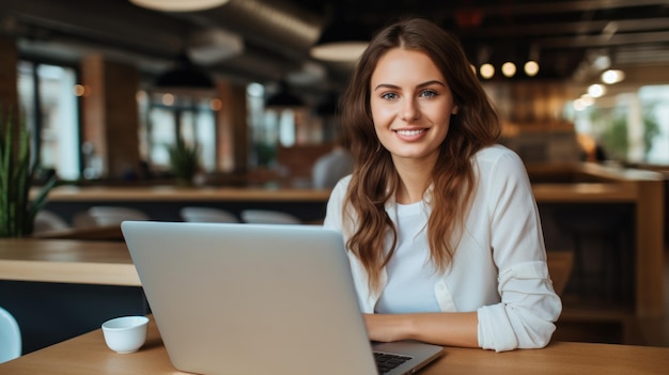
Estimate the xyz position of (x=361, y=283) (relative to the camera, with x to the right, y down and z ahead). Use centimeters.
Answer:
(7, 23, 165)

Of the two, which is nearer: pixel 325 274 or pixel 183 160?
pixel 325 274

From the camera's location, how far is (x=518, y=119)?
1482 centimetres

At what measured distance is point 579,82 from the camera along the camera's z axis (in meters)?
16.0

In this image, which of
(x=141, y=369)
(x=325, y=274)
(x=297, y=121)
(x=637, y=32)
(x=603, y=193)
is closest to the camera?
(x=325, y=274)

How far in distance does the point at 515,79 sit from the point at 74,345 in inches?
319

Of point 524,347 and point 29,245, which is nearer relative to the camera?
point 524,347

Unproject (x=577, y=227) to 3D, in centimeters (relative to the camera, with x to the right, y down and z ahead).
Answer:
(195, 32, 546)

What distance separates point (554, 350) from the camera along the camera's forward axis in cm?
136

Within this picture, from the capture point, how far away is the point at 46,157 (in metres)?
10.6

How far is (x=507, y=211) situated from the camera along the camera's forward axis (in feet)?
4.90

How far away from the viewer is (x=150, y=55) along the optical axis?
9641mm

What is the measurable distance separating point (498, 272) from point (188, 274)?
0.80m

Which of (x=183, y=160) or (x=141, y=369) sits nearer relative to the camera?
(x=141, y=369)

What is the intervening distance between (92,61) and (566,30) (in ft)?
24.2

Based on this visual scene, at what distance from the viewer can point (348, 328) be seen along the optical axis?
3.33 ft

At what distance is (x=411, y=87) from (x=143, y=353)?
2.74ft

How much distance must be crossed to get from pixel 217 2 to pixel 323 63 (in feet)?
26.1

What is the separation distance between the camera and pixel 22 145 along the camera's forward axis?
9.61ft

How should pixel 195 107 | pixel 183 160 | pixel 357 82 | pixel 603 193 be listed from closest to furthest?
pixel 357 82
pixel 603 193
pixel 183 160
pixel 195 107

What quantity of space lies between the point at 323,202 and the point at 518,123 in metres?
9.40

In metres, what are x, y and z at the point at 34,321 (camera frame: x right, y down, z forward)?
(-0.95, 0.42, 2.16)

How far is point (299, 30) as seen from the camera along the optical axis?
297 inches
